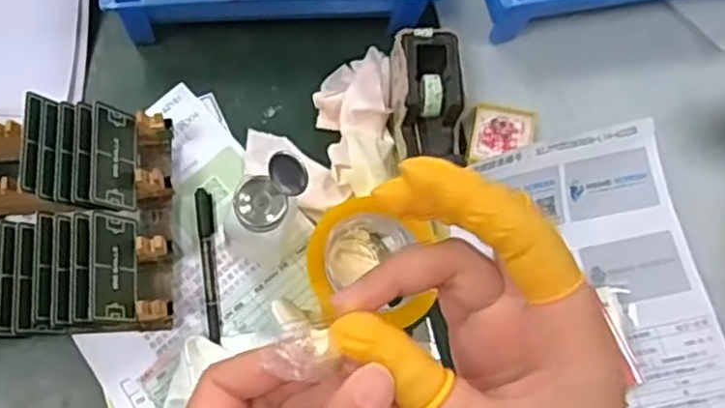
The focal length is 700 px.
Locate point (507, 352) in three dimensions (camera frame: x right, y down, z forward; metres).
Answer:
(0.049, 0.052, 0.268)

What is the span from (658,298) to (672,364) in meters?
0.055

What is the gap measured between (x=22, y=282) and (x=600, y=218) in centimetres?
49.5

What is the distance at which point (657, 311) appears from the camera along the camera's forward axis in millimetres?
664

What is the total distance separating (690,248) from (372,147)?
0.958ft

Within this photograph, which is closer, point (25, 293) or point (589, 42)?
point (25, 293)

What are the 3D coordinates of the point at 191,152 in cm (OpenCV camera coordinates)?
(-16.3, -4.9, 64.0)

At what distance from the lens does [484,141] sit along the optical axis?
679 millimetres

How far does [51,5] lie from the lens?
643 mm

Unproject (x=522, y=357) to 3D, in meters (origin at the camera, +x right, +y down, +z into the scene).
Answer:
(0.053, 0.052, 0.262)

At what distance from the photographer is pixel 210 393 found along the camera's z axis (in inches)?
9.93

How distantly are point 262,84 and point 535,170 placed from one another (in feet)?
0.855

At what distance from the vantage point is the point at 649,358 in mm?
654

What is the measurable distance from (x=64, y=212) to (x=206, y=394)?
31.6 centimetres

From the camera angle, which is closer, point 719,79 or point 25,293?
point 25,293

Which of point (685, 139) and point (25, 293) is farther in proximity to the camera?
point (685, 139)

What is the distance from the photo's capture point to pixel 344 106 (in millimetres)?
642

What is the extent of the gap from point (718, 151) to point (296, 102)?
389mm

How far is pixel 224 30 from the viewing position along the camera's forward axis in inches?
26.55

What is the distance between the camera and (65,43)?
2.112 ft

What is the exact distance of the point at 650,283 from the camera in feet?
2.200

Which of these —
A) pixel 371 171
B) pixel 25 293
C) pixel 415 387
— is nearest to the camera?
pixel 415 387

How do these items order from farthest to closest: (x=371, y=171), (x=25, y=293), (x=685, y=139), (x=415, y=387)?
(x=685, y=139) → (x=371, y=171) → (x=25, y=293) → (x=415, y=387)
